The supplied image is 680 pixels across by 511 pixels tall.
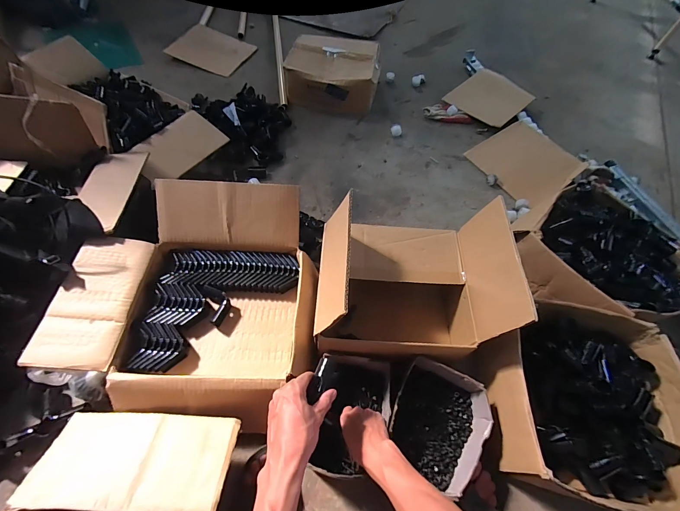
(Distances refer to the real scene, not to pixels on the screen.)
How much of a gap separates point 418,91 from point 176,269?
110.9 cm

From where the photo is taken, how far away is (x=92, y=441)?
50.8cm

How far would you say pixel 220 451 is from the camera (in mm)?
505

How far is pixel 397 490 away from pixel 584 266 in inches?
25.71

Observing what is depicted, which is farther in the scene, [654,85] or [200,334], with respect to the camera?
[654,85]

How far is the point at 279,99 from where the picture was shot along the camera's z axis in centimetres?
116.4

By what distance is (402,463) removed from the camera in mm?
435

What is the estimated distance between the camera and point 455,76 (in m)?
1.29

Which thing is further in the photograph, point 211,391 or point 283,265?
point 283,265

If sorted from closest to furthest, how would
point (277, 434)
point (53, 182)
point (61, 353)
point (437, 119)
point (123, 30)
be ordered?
point (277, 434) → point (61, 353) → point (53, 182) → point (437, 119) → point (123, 30)

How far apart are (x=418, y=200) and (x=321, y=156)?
0.35 metres

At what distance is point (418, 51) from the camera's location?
1386mm

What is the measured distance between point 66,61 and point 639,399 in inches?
65.98

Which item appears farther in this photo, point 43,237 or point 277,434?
point 43,237

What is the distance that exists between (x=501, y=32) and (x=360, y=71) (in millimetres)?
842

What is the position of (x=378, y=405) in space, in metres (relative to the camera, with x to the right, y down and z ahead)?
(0.080, 0.308, 0.640)

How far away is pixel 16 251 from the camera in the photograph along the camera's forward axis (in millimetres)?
617

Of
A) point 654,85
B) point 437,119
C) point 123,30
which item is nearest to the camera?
point 437,119

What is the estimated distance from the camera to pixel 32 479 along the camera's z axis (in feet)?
1.55

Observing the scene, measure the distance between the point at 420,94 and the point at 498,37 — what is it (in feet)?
1.87

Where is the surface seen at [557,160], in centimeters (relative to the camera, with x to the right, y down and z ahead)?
(70.2, -30.5, 100.7)

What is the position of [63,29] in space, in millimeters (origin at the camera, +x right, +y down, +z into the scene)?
(-1207, -984, 1360)

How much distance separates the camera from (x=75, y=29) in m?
1.38
